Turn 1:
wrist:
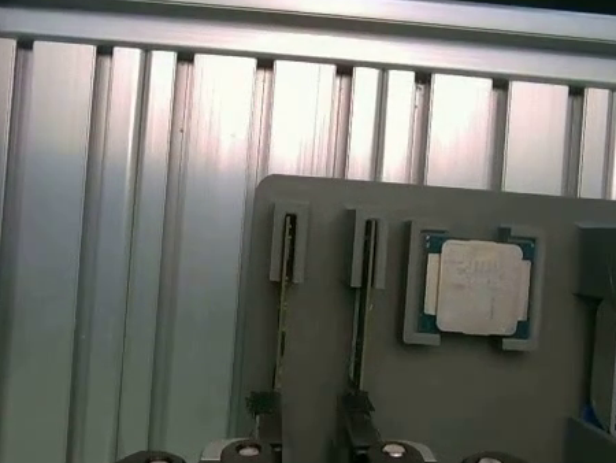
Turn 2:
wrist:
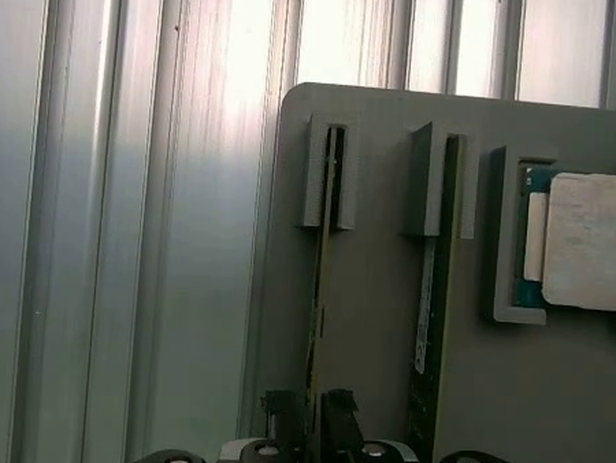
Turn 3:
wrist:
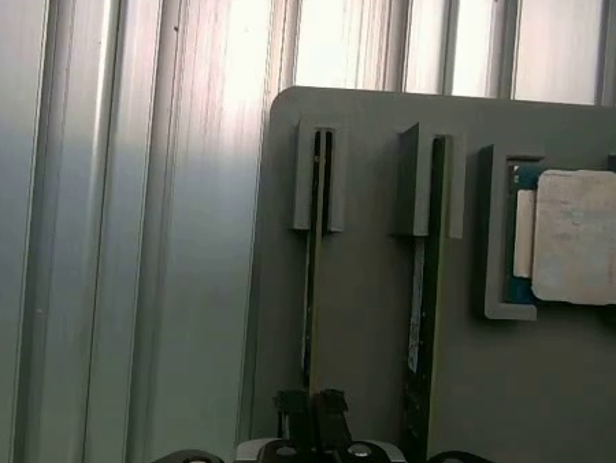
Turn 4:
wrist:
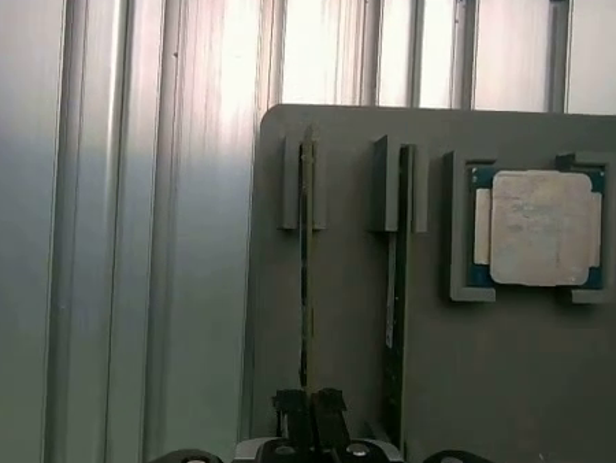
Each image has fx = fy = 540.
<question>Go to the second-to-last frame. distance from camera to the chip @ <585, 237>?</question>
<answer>approx. 7.1 inches</answer>
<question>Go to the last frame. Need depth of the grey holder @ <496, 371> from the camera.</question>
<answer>approx. 8.7 inches</answer>
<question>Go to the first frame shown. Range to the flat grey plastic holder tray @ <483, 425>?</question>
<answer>approx. 10.5 inches</answer>
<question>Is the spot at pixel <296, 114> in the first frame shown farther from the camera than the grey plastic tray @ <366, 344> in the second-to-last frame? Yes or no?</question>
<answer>yes</answer>
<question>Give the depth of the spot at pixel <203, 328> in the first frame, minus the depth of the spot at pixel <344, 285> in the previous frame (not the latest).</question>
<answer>2.9 inches</answer>
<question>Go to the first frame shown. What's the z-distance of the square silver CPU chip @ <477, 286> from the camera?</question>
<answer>approx. 10.0 inches</answer>
